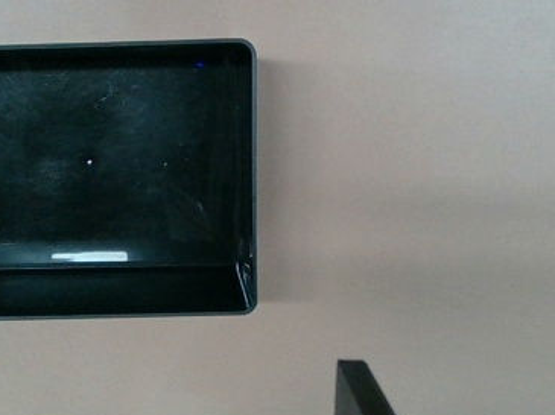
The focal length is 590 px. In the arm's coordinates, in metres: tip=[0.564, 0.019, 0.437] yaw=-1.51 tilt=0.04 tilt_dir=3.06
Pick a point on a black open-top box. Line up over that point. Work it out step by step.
Black open-top box: pixel (64, 49)
Where the gripper would land: (195, 151)
Offset right in the image ≈ -0.113 m
Offset up in the image ≈ 0.102 m
Image right, in the arm's axes = (cos(yaw), sin(yaw)) = (cos(-1.51), sin(-1.51)) = (0.061, -0.998)
Image up, in the arm's axes = (-sin(yaw), cos(yaw)) = (0.998, 0.061)
Move = offset right × image right + offset up × image up = -0.113 × (0.061, -0.998) + 0.102 × (0.998, 0.061) = (0.095, 0.119) m
New position = tip + move = (0.564, 0.019) + (0.095, 0.119) = (0.659, 0.138) m
Distance to move = √(0.095² + 0.119²) = 0.152 m
Lined up already (within 0.02 m)? 0.152 ≥ 0.02, so no
